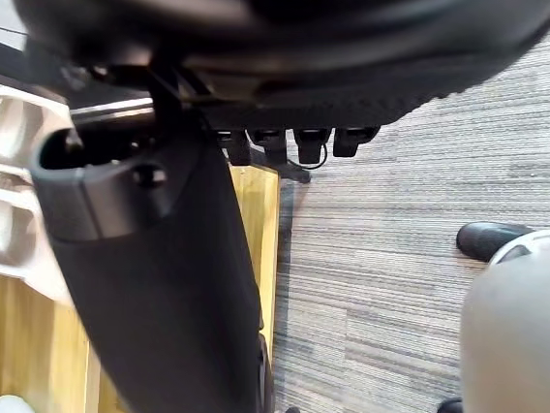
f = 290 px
Question: From pixel (371, 147), how far is pixel (160, 236), in inches? Just the number.
Answer: 24.3

Question: What distance separates pixel (371, 147) from the camera, in inches? Just the number.
Answer: 24.1

Question: Pixel (394, 277) vs pixel (160, 236), which is nearer the lens?
Answer: pixel (160, 236)

